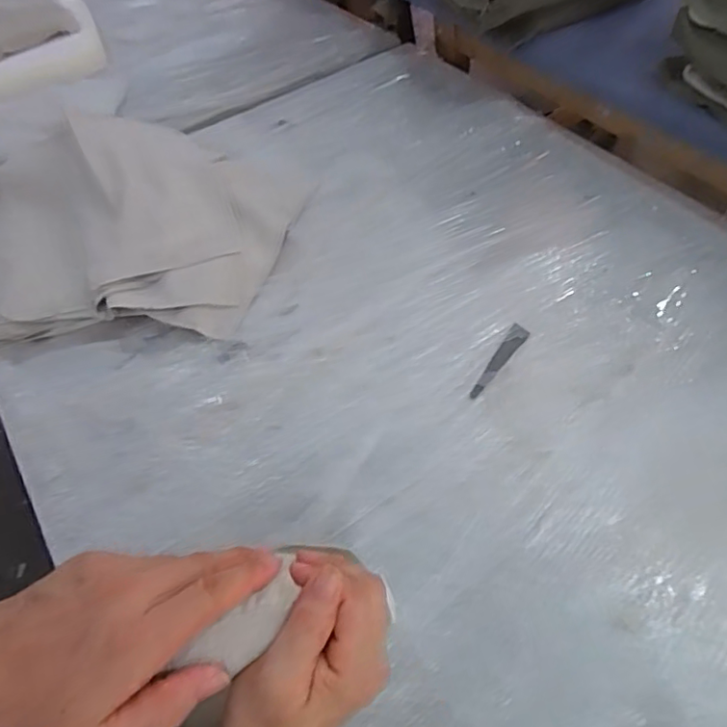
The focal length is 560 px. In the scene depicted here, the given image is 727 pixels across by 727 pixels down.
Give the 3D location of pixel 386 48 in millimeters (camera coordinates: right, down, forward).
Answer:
(71, -881, 1528)

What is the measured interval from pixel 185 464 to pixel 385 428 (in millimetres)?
293

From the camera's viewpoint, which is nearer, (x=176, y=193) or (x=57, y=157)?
(x=176, y=193)

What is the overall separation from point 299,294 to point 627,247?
599mm

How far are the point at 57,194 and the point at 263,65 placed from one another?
2.219ft

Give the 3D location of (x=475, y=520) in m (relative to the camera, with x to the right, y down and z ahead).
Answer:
(0.150, 0.205, 0.729)

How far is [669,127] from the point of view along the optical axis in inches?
40.62

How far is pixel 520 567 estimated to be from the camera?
68.8 cm

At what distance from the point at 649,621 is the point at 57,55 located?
6.641 ft

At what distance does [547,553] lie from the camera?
0.689 meters

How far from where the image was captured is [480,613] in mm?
670

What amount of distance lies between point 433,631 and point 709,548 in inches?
13.90

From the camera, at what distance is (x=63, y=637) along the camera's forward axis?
0.307 m

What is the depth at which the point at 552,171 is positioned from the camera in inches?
43.53

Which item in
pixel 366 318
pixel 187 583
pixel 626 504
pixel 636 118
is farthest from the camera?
pixel 636 118

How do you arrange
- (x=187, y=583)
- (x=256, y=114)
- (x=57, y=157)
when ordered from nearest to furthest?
(x=187, y=583) → (x=57, y=157) → (x=256, y=114)

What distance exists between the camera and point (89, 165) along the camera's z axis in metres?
1.168

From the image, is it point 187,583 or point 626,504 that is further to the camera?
point 626,504

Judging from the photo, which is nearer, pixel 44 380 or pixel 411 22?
pixel 44 380

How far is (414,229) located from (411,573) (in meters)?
0.643

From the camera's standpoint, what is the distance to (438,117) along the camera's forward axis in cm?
128.8

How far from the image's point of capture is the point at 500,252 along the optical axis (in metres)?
1.002

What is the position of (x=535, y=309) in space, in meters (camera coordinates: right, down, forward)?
(0.293, -0.091, 0.906)
